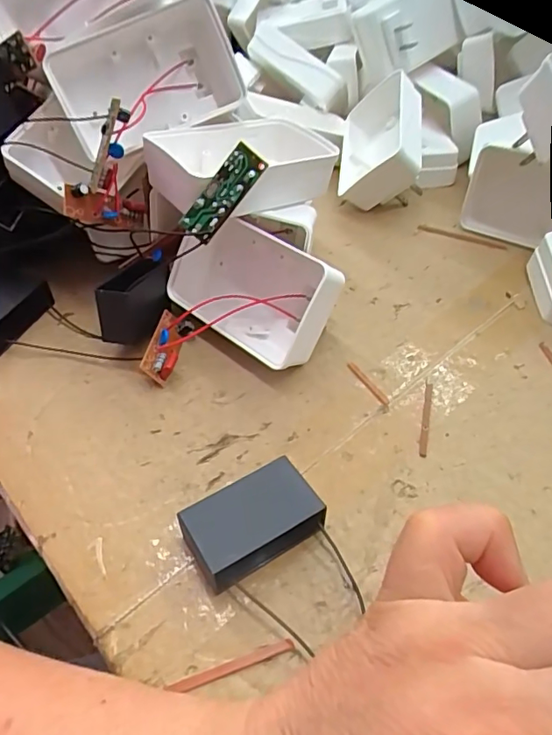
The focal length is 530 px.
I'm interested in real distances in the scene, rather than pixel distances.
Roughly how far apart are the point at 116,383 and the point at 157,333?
3.2 centimetres

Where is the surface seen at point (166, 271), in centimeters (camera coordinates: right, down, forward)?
(-6.1, -5.3, 29.2)

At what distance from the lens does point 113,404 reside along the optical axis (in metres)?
0.26

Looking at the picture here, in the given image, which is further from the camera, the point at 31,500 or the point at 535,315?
the point at 535,315

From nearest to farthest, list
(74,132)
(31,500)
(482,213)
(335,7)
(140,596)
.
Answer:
(140,596) < (31,500) < (74,132) < (482,213) < (335,7)

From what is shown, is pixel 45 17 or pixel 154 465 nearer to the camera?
pixel 154 465

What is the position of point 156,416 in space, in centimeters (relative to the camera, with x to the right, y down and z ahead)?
(-5.7, 2.3, 25.2)

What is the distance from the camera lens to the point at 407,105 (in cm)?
35.6

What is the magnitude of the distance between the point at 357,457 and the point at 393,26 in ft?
1.08

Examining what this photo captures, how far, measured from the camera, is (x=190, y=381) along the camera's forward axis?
0.27 m

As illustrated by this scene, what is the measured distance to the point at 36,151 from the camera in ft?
0.85

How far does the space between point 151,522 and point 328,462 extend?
0.08 metres

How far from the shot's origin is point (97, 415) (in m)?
0.25

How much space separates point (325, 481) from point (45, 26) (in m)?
0.27

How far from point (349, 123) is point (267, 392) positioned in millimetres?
253

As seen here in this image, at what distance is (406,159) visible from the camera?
336 millimetres

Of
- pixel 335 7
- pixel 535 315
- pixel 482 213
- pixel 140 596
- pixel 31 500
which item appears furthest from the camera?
pixel 335 7

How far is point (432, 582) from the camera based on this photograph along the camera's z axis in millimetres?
129

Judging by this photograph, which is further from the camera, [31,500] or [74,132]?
[74,132]

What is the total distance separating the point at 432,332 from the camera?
29.0 cm

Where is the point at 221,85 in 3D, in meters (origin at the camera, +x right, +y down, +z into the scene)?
(-0.030, -0.155, 0.291)

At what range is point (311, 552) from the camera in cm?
20.5

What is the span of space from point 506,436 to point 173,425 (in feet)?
0.50
